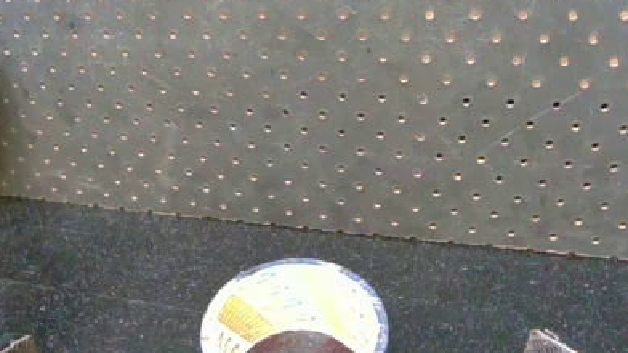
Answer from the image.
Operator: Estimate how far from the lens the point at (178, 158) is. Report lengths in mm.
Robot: 396 mm
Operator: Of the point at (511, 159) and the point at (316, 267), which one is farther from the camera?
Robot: the point at (511, 159)
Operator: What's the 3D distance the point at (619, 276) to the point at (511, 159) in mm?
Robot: 101 mm
